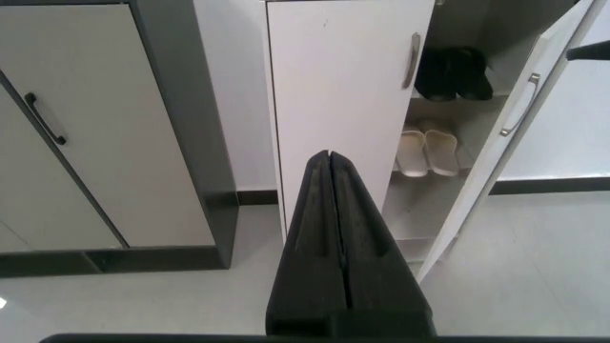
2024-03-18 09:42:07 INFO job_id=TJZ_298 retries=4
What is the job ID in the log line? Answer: The job ID is TJZ_298.
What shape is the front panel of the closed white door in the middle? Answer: It is a rectangle.
In this picture, how far from the camera is the surface at 389,202? Roughly is fine. Say it as you would aloud. Answer: Forty-four inches.
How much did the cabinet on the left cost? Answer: I can't tell the cabinet's price from the photo.
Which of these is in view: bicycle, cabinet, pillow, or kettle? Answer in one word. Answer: Cabinet
farther from camera: the surface at 256,302 or the black slippers near 456,73? Answer: The surface at 256,302.
Depth order question: does the surface at 244,204 come after the pale slippers near 426,151 going away from the camera? Answer: Yes.
